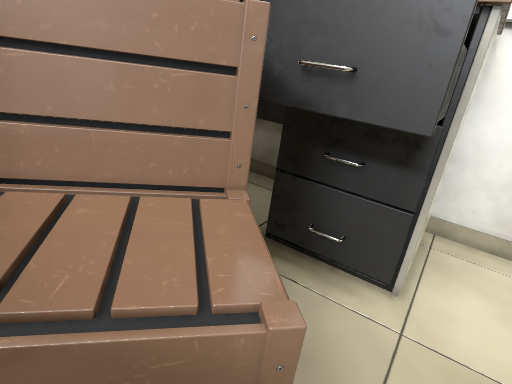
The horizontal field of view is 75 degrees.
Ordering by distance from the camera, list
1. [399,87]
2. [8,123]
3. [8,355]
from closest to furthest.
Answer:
[8,355] → [8,123] → [399,87]

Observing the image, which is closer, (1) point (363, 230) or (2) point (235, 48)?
(2) point (235, 48)

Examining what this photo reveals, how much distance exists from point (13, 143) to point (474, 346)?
0.997 metres

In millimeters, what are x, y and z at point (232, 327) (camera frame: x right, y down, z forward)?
(-17, 96, 237)

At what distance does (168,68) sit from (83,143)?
13.5 centimetres

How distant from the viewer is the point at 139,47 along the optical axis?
37.1 cm

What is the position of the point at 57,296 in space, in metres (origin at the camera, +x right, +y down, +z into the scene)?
(-0.141, 0.074, 0.239)

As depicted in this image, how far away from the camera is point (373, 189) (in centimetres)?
89.1

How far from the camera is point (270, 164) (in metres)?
1.694

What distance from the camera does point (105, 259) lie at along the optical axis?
285 millimetres

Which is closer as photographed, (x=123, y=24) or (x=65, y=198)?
(x=123, y=24)

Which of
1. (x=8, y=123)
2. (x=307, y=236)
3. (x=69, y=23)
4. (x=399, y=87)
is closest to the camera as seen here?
(x=69, y=23)

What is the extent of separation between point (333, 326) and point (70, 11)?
77.9cm

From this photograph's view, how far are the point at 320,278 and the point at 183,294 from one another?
77.5cm

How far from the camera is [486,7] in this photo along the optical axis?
68.6 cm

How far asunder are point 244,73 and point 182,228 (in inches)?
7.80

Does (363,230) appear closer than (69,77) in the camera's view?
No

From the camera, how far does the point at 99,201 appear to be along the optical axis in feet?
1.248

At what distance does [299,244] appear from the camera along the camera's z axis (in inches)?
41.91

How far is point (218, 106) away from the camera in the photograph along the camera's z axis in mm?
414

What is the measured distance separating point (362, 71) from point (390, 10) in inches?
3.95

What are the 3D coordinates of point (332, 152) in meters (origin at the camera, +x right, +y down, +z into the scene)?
(0.211, -0.109, 0.927)

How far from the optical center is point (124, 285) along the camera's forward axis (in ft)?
0.847
